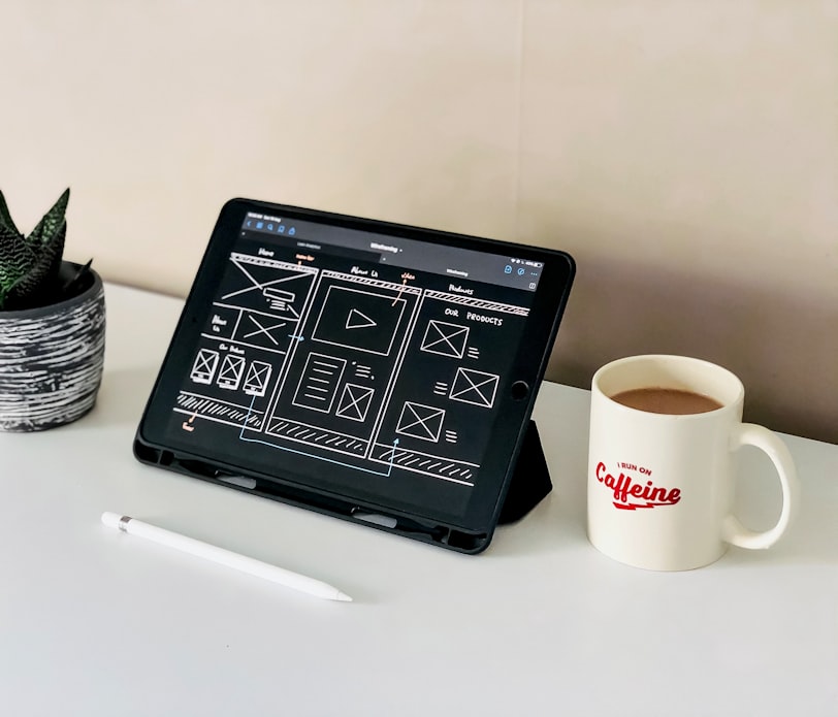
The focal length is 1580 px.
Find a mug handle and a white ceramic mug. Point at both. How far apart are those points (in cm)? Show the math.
Mug handle: pixel (785, 483), depth ≈ 85.0 cm
White ceramic mug: pixel (673, 466), depth ≈ 84.4 cm
Difference across the image ≈ 6.2 cm
Depth difference = 85.0 - 84.4 = 0.6 cm
Distance = √(difference across the image² + depth difference²) = √(6.2² + 0.6²) = 6.2 cm
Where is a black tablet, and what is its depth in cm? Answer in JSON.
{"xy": [357, 369], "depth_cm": 96.8}
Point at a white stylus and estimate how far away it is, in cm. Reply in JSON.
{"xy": [224, 556], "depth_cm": 89.9}
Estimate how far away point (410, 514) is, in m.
0.917
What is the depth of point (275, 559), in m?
0.905
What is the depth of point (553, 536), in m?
0.914
